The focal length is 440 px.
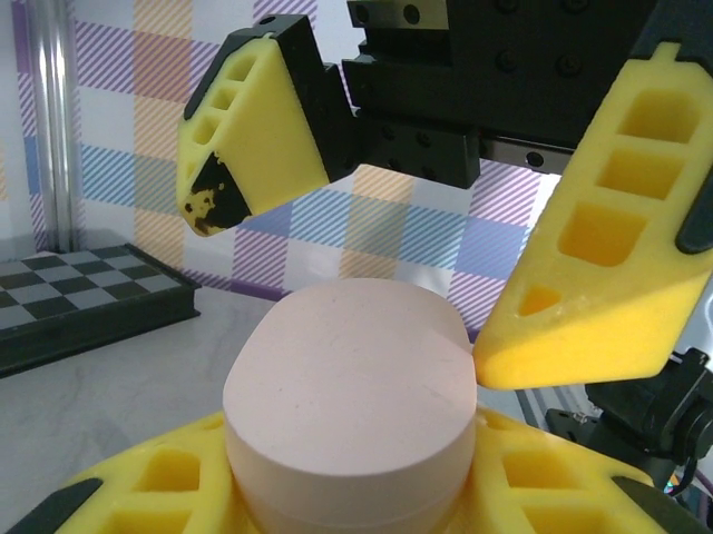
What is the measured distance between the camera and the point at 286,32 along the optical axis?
0.447 feet

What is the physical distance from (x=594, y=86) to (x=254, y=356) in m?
0.10

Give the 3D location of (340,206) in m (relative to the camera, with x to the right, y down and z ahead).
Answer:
(-0.015, -0.095, 0.670)

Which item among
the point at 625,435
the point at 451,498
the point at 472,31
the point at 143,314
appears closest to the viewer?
the point at 451,498

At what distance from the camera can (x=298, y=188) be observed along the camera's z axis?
0.16 meters

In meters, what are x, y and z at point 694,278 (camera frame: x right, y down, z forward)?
(0.049, 0.001, 0.062)

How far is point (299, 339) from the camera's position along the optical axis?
75mm

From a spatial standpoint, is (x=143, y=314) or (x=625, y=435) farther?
(x=143, y=314)

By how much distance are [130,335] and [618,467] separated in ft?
1.71

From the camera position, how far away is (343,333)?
0.08m

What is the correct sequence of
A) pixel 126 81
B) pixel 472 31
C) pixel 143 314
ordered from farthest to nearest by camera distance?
pixel 126 81, pixel 143 314, pixel 472 31

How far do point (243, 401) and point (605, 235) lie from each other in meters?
0.07

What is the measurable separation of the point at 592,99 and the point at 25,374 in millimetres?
497

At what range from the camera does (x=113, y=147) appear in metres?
0.69

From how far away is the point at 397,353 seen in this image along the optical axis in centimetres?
7.2

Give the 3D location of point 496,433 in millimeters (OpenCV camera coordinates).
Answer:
(24, 27, 71)

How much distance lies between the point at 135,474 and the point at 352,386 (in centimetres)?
3.3

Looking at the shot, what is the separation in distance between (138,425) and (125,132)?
492mm

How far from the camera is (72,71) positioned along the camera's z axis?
2.149 ft

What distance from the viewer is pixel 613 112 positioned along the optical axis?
0.08 m

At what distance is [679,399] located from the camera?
0.31 metres

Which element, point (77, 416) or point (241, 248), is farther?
point (241, 248)

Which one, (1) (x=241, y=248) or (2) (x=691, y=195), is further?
(1) (x=241, y=248)
